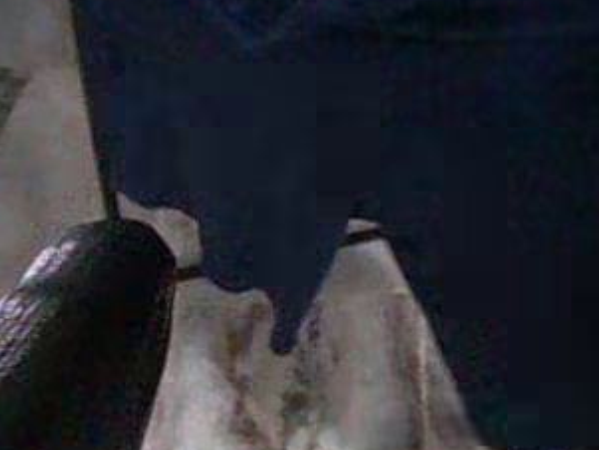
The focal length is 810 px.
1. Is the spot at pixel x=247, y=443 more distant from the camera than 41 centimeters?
Yes.
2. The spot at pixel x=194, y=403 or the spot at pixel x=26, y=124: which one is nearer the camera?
The spot at pixel x=194, y=403.
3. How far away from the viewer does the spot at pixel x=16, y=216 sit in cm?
106.9 centimeters.
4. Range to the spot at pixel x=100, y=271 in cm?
8.5 centimeters.
